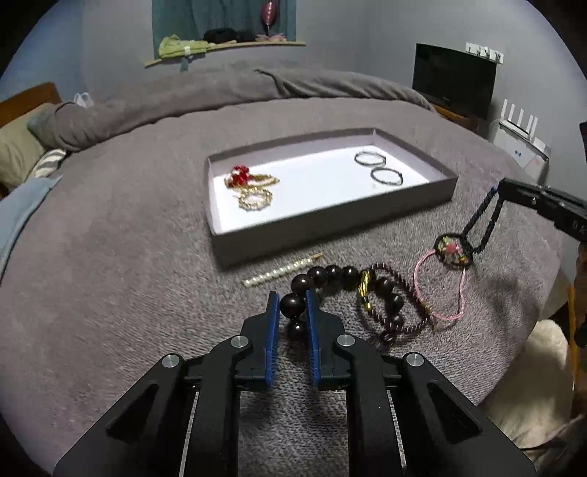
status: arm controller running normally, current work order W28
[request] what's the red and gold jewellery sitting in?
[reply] it's in the white-lined tray with the grey sides.
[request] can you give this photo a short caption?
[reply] gripper over jewellery on a bed
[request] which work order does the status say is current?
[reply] W28
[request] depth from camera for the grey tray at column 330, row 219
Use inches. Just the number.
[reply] 7.4
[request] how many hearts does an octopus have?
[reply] three
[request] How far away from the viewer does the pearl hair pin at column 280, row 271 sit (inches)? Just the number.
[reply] 6.9
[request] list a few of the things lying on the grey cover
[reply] tray, dark beads, pearly strip, pink loop
